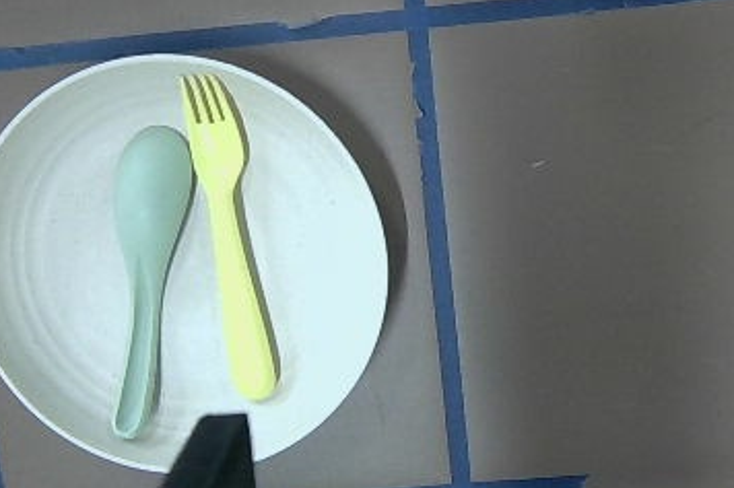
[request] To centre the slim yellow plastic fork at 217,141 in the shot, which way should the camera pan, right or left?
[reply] left
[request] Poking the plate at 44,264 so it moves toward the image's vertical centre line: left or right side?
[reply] left
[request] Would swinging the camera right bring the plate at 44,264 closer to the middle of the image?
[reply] no
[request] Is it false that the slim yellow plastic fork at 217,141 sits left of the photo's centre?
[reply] no
